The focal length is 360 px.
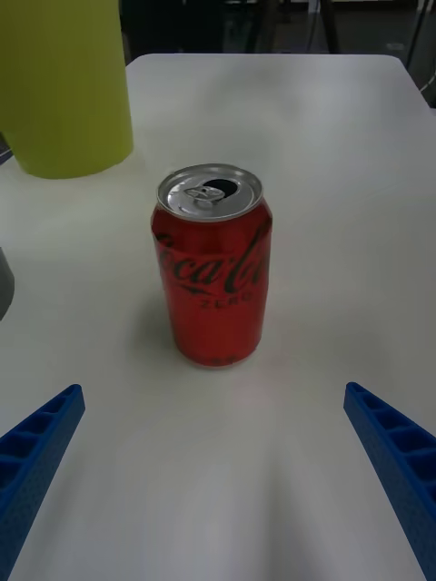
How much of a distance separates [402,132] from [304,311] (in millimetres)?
395

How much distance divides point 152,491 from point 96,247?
23.8cm

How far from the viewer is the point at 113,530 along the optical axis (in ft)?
0.611

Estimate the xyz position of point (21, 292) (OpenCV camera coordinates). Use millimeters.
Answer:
(-173, 0, 315)

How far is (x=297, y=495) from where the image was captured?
0.194 m

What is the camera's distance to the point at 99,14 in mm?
373

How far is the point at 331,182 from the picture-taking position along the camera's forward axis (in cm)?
42.8

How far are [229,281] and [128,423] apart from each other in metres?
0.116

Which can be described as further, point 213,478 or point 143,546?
point 213,478

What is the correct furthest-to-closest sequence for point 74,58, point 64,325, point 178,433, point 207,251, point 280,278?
1. point 74,58
2. point 280,278
3. point 64,325
4. point 178,433
5. point 207,251

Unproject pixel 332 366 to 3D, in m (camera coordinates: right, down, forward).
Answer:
(0.081, 0.052, 0.249)

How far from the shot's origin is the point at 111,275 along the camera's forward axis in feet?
1.071

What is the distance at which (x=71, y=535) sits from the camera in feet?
0.609

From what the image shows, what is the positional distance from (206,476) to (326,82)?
734 millimetres

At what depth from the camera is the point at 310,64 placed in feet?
2.529

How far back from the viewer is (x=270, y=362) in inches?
10.00

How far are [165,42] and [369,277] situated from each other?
5.275ft

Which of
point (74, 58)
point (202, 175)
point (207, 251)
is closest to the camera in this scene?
point (207, 251)

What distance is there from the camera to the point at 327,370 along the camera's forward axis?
0.247m

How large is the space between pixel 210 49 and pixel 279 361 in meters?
1.679

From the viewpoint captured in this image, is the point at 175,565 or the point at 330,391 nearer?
the point at 175,565

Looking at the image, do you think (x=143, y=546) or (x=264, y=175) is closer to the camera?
(x=143, y=546)

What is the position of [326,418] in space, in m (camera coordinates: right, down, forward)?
(0.069, 0.079, 0.224)
